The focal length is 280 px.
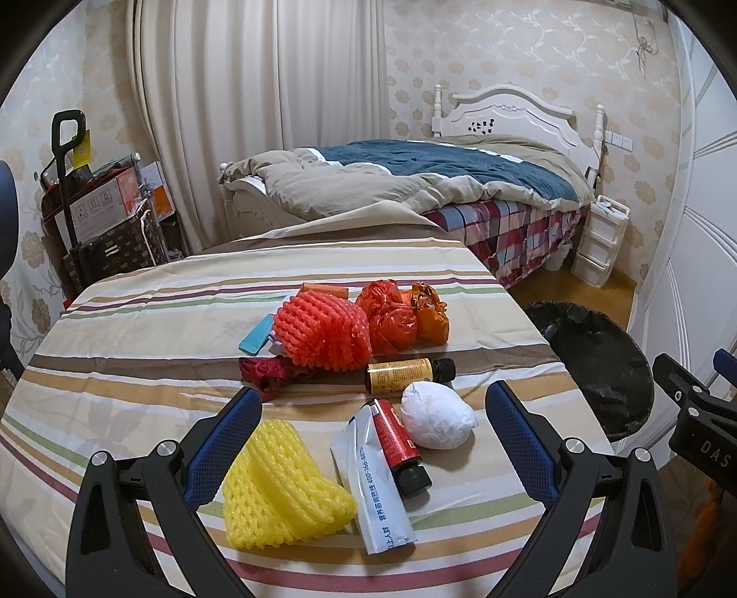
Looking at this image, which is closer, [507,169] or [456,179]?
[456,179]

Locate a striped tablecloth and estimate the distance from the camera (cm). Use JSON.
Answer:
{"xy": [137, 330], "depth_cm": 27.6}

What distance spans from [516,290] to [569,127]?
1.371 metres

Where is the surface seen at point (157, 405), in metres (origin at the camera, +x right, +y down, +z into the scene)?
(-0.196, 0.088, 0.195)

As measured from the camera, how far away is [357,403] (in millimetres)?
211

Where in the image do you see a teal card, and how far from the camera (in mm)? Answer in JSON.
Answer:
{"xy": [256, 341], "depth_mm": 262}

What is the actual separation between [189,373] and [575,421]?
353mm

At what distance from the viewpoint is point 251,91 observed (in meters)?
1.376

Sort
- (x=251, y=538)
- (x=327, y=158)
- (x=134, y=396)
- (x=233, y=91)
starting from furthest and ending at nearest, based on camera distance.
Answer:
1. (x=233, y=91)
2. (x=327, y=158)
3. (x=134, y=396)
4. (x=251, y=538)

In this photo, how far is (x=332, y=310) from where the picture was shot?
0.202 m

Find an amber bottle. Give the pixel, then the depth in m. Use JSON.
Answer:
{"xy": [405, 374], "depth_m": 0.209}

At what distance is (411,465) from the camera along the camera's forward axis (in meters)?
0.155

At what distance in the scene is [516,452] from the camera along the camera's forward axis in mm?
75

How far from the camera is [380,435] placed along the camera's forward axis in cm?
16.9

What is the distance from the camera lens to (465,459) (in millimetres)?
169

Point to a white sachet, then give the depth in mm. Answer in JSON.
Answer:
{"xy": [377, 496], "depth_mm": 128}

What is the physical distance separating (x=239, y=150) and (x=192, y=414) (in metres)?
1.967

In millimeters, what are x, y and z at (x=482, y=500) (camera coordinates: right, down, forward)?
(73, 124, 142)

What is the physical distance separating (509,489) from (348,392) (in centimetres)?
14.5

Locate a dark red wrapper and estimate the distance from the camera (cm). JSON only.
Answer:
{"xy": [271, 368], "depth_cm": 21.8}

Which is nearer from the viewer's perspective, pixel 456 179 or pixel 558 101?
pixel 456 179

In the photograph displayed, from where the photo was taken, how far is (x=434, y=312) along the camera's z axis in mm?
240

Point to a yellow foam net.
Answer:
[280, 496]
